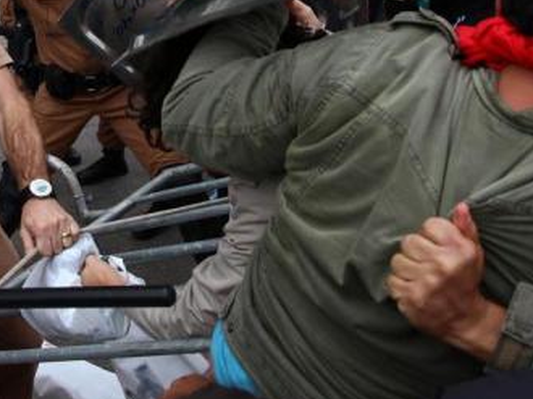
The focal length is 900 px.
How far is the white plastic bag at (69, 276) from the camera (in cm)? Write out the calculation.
Opposite edges: (23, 284), (141, 284)
Actual size ≈ 28.2 cm
Size in the image = 141 − 23 = 118 px
Depth = focal length × actual size ÷ size in the image = 900 × 28.2 ÷ 118 = 215.1 cm
